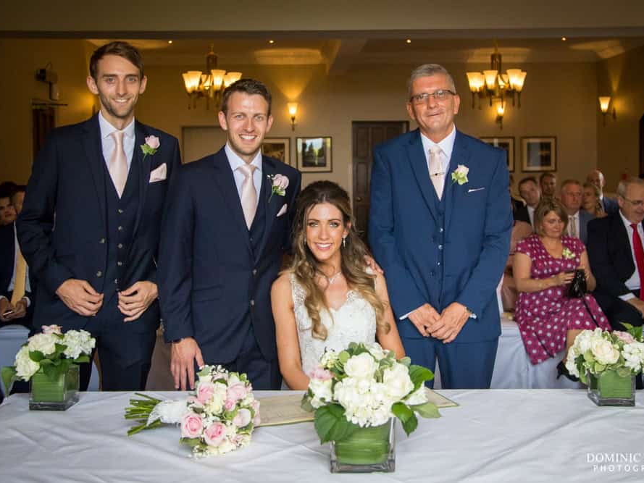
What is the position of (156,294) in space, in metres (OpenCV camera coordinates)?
(-0.66, 0.21, 3.04)

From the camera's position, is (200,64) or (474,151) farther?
(200,64)

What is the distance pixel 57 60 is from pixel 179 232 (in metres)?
8.53

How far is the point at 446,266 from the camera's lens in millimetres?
3202

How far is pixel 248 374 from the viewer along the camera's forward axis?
3.06 m

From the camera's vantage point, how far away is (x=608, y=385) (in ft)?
7.88

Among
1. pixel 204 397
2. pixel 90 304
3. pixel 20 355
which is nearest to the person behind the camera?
pixel 204 397

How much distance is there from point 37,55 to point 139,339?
25.2ft

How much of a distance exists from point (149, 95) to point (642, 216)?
10.3m

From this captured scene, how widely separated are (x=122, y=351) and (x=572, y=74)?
12696 millimetres

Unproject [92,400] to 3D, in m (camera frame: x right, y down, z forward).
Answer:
(-0.75, 0.52, 2.52)

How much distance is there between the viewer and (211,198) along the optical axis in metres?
2.98

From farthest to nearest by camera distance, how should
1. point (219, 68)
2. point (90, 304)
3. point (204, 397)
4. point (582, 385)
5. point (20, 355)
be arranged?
point (219, 68)
point (582, 385)
point (90, 304)
point (20, 355)
point (204, 397)

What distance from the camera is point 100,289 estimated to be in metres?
2.97

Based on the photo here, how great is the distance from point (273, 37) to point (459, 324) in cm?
580

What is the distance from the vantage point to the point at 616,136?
1303 cm

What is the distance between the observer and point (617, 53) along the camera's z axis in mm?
12909

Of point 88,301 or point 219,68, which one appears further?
point 219,68

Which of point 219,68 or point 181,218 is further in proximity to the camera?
point 219,68

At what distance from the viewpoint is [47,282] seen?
296 cm

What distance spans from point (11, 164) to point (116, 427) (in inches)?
283

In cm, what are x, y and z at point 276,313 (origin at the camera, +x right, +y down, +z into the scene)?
(-18, 28, 304)

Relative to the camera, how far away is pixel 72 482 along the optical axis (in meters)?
1.85
